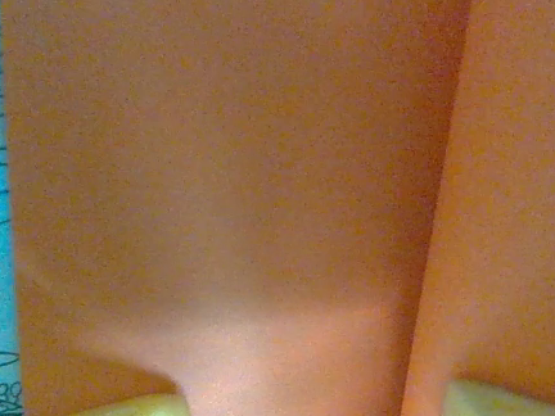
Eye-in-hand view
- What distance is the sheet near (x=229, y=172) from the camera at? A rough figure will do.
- ~0.08 m.
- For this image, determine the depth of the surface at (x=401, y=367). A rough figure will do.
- ~0.11 m.
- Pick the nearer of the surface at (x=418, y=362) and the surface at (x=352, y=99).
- The surface at (x=352, y=99).
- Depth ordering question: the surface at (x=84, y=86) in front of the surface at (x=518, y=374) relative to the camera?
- Yes.
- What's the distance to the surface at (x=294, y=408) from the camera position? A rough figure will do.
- ~0.10 m.
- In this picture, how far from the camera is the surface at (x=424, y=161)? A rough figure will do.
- ~0.09 m.
